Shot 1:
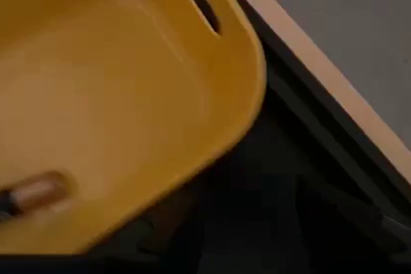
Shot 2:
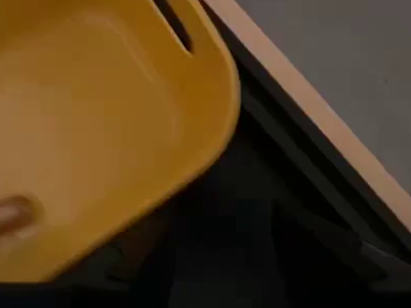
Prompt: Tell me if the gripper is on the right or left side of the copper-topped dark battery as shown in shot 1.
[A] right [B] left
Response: A

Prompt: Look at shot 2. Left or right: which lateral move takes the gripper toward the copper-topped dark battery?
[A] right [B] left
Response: B

